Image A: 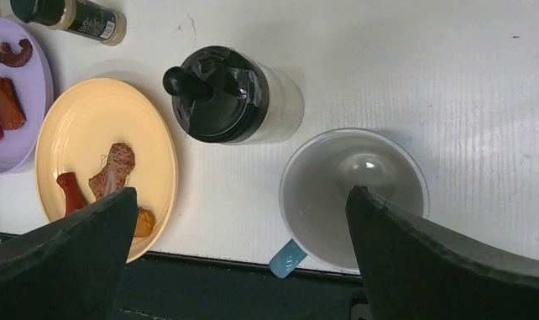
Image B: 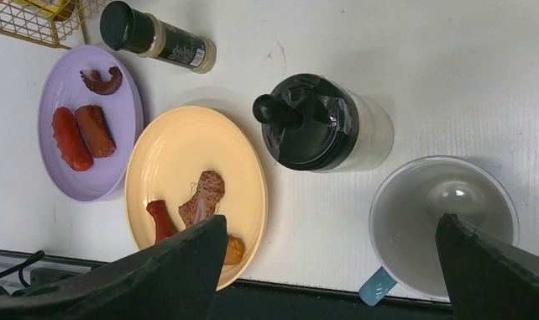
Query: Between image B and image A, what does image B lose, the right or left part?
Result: Right.
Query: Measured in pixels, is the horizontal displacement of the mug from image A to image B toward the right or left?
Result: Right.
